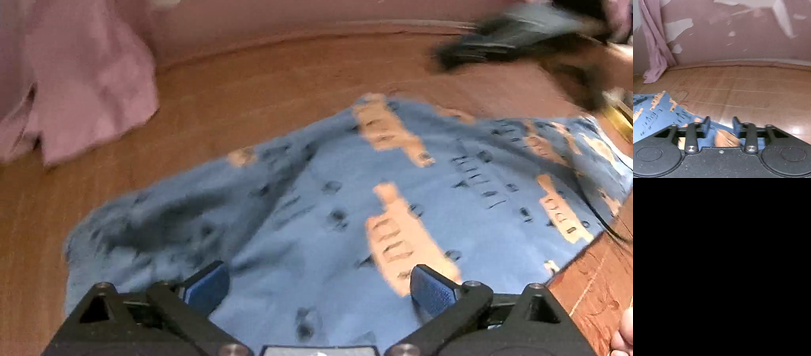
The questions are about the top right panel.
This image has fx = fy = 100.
Operator: Camera distance of the floor seen at <747, 95>?
Options: 28.9 cm | 18.0 cm | 74.2 cm | 46.3 cm
Robot: 28.9 cm
Operator: How do the spot at <653, 29> and the spot at <756, 78> compare, which is closer to the camera?
Options: the spot at <756, 78> | the spot at <653, 29>
Robot: the spot at <756, 78>
Operator: Guess how far the spot at <739, 115> is from the lens.
Options: 5.1 cm | 11.1 cm | 23.9 cm | 2.4 cm
Robot: 23.9 cm
Operator: Tell me the distance between the camera and the spot at <714, 62>.
Options: 26.1 cm | 53.0 cm
Robot: 53.0 cm
Operator: closer one? the spot at <713, 123> / the spot at <744, 10>
Options: the spot at <713, 123> | the spot at <744, 10>
Robot: the spot at <713, 123>
Operator: What distance is the spot at <732, 81> from the camera at?
Options: 17.6 cm | 74.0 cm | 36.1 cm
Robot: 36.1 cm
Operator: How far would I have to move to get from the floor seen at <747, 95> to the spot at <714, 62> in a straight line?
Options: 14.4 cm | 67.2 cm | 145.0 cm | 31.1 cm
Robot: 31.1 cm
Operator: What's the distance between the spot at <744, 10> and the spot at <739, 115>?
Options: 43.9 cm | 144.1 cm | 261.1 cm | 79.5 cm
Robot: 43.9 cm
